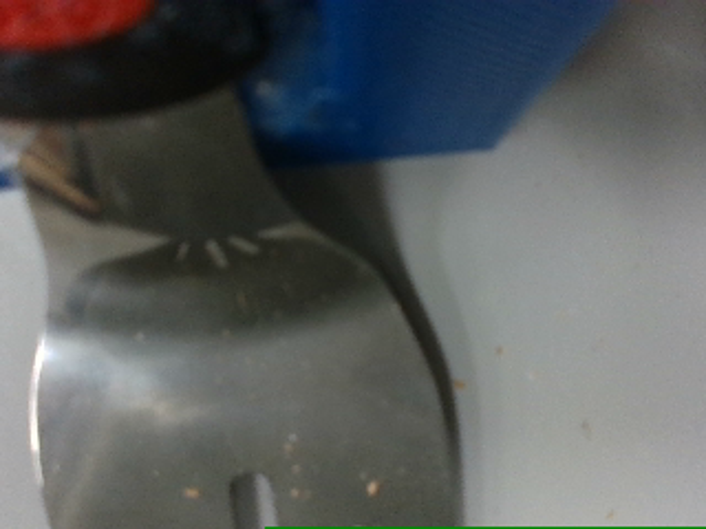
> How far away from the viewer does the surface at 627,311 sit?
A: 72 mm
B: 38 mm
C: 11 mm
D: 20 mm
A
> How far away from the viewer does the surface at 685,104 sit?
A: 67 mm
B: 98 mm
A
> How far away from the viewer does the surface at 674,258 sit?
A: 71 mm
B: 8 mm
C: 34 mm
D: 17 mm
A
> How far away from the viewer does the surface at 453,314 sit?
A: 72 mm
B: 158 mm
A
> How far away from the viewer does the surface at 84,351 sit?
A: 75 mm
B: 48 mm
A
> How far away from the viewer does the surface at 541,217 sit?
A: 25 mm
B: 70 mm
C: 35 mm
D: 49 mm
B
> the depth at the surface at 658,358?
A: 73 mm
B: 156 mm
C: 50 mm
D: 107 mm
A
